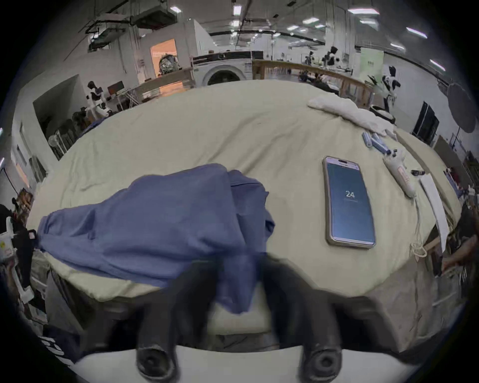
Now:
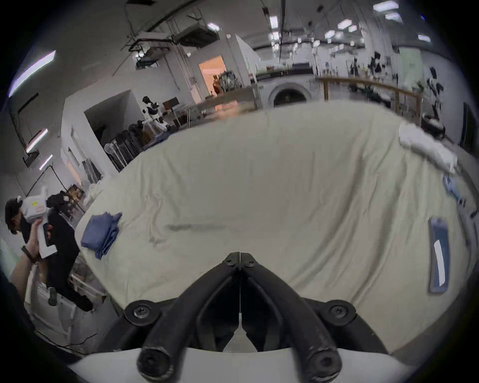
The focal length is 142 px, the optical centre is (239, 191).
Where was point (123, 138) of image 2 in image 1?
[66, 128]
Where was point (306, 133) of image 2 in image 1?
[208, 103]
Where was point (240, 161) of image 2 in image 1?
[141, 131]
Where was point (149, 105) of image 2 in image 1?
[93, 91]
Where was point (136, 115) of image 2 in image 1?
[80, 102]
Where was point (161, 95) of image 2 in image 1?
[107, 79]
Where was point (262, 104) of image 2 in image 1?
[196, 84]
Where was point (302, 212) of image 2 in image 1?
[165, 159]
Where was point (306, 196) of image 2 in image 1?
[174, 147]
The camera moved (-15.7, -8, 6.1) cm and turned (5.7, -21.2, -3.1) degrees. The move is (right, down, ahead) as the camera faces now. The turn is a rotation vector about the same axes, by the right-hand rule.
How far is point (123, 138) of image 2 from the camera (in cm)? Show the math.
In image 1: (66, 128)
Lens distortion: too large to triangulate
Depth ≈ 333.0 cm
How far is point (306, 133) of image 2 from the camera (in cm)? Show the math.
In image 1: (208, 103)
Lens distortion: too large to triangulate
Depth ≈ 43.4 cm
